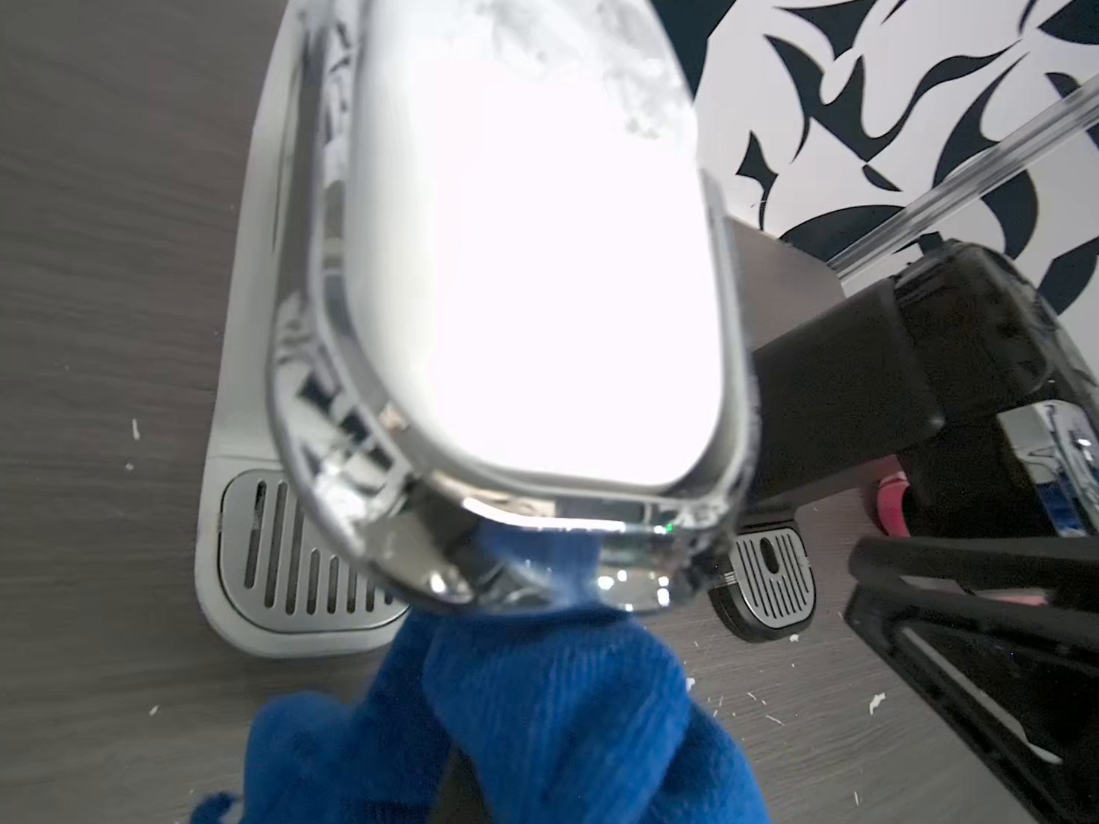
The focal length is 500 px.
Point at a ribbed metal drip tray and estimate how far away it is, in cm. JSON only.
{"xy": [295, 589], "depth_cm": 23.3}
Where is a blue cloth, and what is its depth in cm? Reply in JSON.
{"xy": [663, 763], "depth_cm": 6.3}
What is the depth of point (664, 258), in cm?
9.0
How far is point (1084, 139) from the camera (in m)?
0.633
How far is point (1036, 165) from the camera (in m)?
0.670
